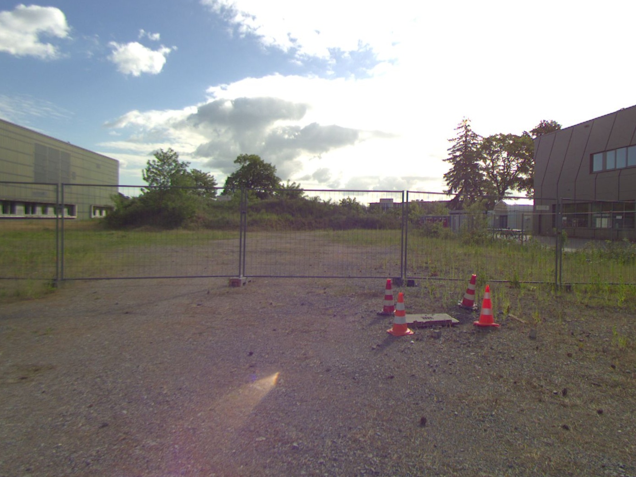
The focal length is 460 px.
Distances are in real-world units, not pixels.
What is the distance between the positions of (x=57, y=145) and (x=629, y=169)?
61451 millimetres

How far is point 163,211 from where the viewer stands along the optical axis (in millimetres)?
46553

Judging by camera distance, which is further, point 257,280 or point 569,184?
point 569,184

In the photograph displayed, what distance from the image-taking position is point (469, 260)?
1573 cm

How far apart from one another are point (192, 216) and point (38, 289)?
131 ft

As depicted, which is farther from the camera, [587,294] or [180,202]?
[180,202]

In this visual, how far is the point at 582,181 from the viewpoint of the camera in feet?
126

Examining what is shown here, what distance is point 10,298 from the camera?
820 centimetres

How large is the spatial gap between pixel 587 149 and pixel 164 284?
3955 cm

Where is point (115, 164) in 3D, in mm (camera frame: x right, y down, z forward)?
(-33143, -11781, 77794)

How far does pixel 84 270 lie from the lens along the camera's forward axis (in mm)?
11461

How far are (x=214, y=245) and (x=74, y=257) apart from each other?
8.94 metres

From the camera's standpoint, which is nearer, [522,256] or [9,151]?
[522,256]

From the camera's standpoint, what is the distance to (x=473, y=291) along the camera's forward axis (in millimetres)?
8139

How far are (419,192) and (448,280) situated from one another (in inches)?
88.0

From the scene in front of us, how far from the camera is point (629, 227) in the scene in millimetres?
32960

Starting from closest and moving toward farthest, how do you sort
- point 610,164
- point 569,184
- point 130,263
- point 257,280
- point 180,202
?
point 257,280, point 130,263, point 610,164, point 569,184, point 180,202

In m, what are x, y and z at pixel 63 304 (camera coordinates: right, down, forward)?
(-4.06, 1.01, 7.72)

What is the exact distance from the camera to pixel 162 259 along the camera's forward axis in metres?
14.6

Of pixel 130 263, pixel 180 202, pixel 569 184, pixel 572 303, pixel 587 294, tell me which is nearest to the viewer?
pixel 572 303

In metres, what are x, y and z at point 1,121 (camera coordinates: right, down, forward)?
(-30.97, -11.13, 47.10)

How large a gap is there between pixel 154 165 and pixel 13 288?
3934 centimetres

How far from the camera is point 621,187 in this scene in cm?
3364
